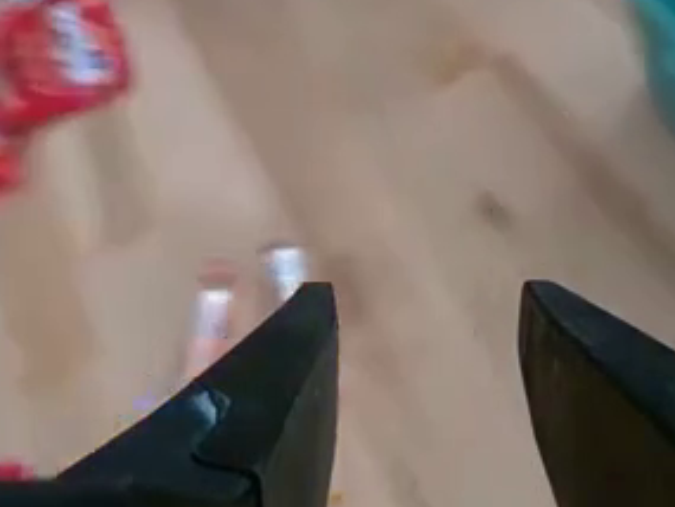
What's the z-distance of the spot at pixel [427, 107] from the camera (inches)? about 13.2 in
Determine the distance from the spot at pixel [508, 313] to the spot at pixel [93, 384]. Use inches. about 6.8 in
Which is at less depth: the spot at pixel [152, 261] or the spot at pixel [508, 313]? the spot at pixel [508, 313]
camera to the spot at pixel [93, 384] distance pls
Use inches. about 12.9 in
Of the spot at pixel [103, 129] and the spot at pixel [484, 112], which one is farther from the camera? the spot at pixel [103, 129]
Let me know the depth of the spot at pixel [328, 95]. Use inches. about 14.0 in
Distance from the spot at pixel [328, 95] to the spot at pixel [427, 107] (inches)? about 2.0 in
